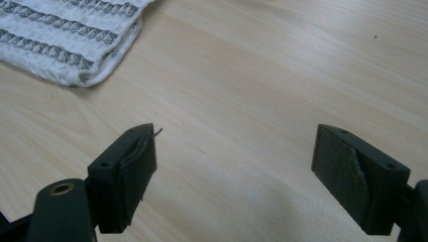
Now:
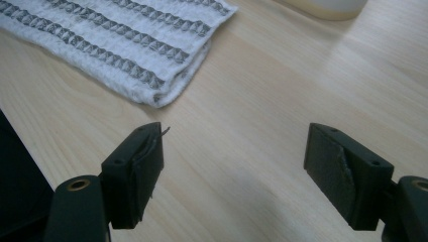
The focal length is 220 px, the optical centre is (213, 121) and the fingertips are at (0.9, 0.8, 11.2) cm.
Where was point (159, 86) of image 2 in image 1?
[89, 67]
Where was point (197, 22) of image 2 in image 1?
[125, 4]
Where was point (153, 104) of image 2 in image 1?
[81, 83]
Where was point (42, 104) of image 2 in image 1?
out of view
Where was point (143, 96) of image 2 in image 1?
[69, 76]
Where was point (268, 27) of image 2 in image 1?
[198, 3]
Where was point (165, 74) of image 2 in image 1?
[93, 55]
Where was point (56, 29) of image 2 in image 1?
out of view
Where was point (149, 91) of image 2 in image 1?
[74, 70]
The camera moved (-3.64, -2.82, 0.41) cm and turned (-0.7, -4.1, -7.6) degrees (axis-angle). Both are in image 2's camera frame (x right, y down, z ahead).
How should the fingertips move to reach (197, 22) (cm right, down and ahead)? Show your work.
In image 1: (125, 4)
Lens distortion: small
With the camera's turn undone = (125, 4) rotated by (0.7, 4.1, 7.6) degrees = (158, -6)
Disparity in x = 158 − 197 = -39 px
Pixels from centre = 158 − 213 = -55 px
Depth = (focal length × move right − pixels from centre × move ahead) / disparity = (220 × (-3.64) − (-55) × 0.41) / (-39) = (-800.8 − (-22.55)) / (-39) = -778.25 / (-39) = 20.0 cm
Right of the camera = (x − centre x) × depth / focal length = (197 − 213) × 20.0 / 220 = -1.5 cm
Down from the camera = (y − centre y) × depth / focal length = (22 − 121) × 20.0 / 220 = -9.0 cm
From the fingertips = (right, down, depth) − fingertips = (-1.5, -9.0, 20.0) − (0.9, 0.8, 11.2) = (-2.4, -9.8, 8.8) cm
Between the fingers? no
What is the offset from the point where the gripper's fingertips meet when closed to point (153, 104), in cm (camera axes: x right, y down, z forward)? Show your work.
In image 1: (81, 83)
Lens distortion: small
With the camera's turn undone = (81, 83) rotated by (0.7, 4.1, 7.6) degrees = (107, 66)
Disparity in x = 107 − 153 = -46 px
Pixels from centre = 107 − 213 = -106 px
Depth = (focal length × move right − pixels from centre × move ahead) / disparity = (220 × (-3.64) − (-106) × 0.41) / (-46) = (-800.8 − (-43.46)) / (-46) = -757.34 / (-46) = 16.5 cm
Right of the camera = (x − centre x) × depth / focal length = (153 − 213) × 16.5 / 220 = -4.5 cm
Down from the camera = (y − centre y) × depth / focal length = (104 − 121) × 16.5 / 220 = -1.3 cm
From the fingertips = (right, down, depth) − fingertips = (-4.5, -1.3, 16.5) − (0.9, 0.8, 11.2) = (-5.4, -2.1, 5.3) cm
Between the fingers? no
